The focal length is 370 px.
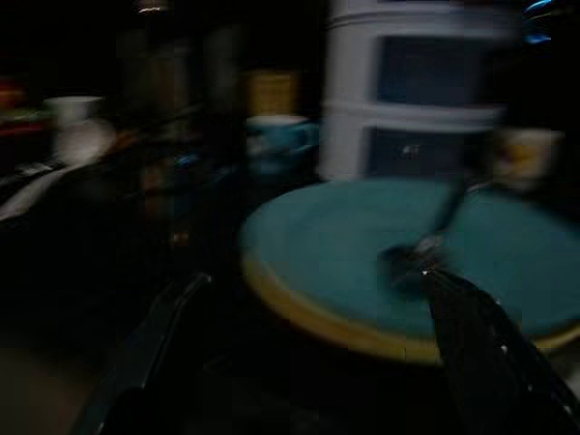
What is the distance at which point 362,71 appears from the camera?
17.84 inches

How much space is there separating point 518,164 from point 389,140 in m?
0.207

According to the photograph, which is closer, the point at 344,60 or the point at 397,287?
the point at 397,287

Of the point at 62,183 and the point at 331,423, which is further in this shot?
the point at 62,183

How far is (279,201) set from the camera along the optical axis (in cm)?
30.6

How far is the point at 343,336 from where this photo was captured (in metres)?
0.164

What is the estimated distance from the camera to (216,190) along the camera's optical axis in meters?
0.503

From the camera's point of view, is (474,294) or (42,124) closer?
(474,294)

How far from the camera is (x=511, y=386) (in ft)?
0.217

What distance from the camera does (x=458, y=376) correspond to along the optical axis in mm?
86

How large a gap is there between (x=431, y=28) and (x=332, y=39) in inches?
5.21

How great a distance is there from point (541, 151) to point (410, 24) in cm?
27.2

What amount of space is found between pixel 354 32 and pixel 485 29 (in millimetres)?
144

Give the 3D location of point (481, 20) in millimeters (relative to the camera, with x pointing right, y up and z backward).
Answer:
(205, 208, -401)

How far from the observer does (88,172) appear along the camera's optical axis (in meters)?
0.570

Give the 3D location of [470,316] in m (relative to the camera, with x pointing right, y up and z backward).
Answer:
(0.040, -0.023, -0.082)

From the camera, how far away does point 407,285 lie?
204 mm

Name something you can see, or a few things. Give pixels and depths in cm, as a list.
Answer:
- blue plate [362, 246]: 26.0 cm
